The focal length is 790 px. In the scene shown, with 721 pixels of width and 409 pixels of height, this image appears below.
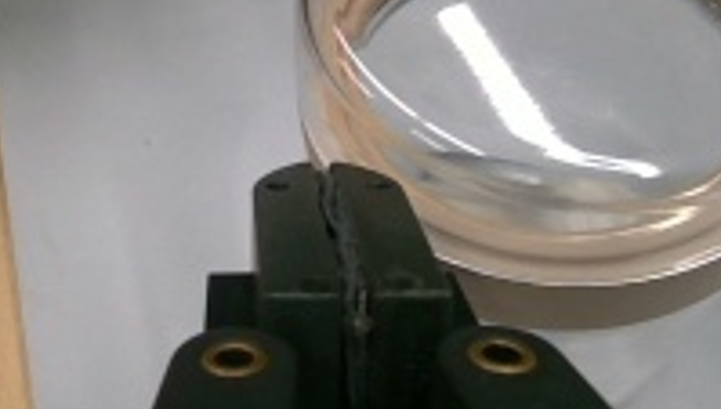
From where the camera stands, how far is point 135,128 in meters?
0.243

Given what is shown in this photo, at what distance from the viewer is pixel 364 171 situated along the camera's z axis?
111 mm

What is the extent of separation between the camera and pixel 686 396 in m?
0.195

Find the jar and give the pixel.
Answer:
(577, 63)

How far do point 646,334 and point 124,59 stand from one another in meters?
0.177

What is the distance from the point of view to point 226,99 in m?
0.246

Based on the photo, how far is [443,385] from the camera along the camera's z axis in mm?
71

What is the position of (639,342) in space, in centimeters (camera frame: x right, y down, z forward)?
(6.6, 3.3, 20.0)

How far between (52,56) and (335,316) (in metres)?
0.217

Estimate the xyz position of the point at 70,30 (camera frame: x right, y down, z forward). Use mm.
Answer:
(-102, -61, 264)

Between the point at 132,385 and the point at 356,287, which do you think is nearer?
the point at 356,287

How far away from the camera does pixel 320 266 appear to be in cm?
8.4

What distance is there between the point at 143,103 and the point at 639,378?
16.2cm

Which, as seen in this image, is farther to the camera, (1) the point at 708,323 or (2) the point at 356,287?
(1) the point at 708,323

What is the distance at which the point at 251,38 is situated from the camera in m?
0.257

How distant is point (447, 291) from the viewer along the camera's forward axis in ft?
0.261

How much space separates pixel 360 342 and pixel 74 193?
0.582 ft
